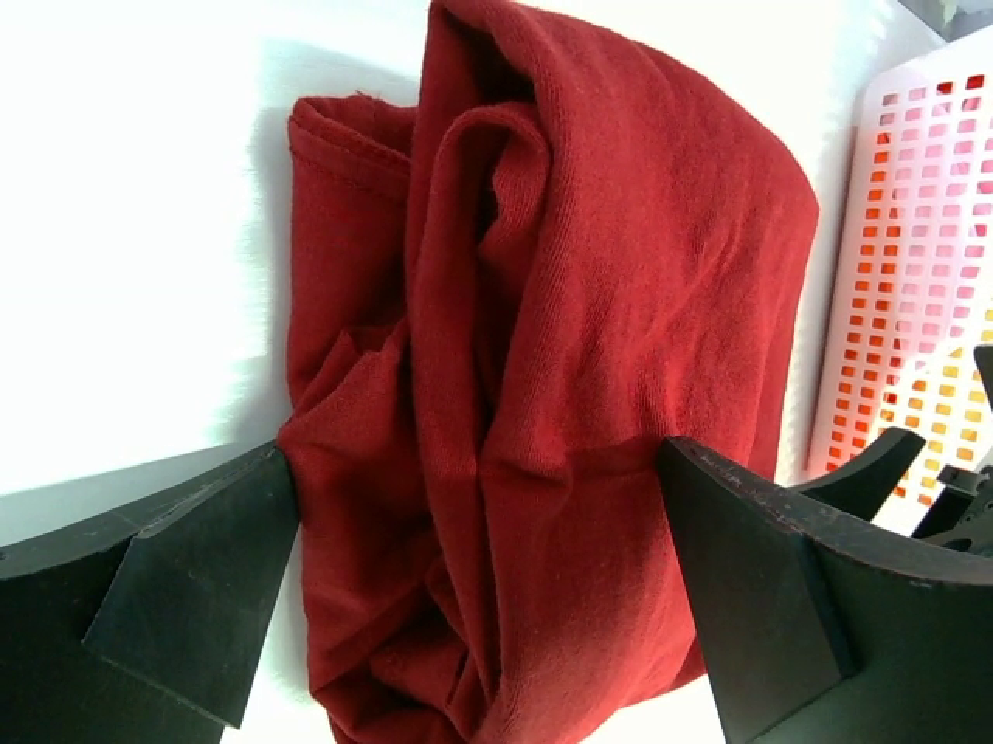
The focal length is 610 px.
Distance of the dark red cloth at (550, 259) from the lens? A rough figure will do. 104 mm
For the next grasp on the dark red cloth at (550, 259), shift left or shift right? right
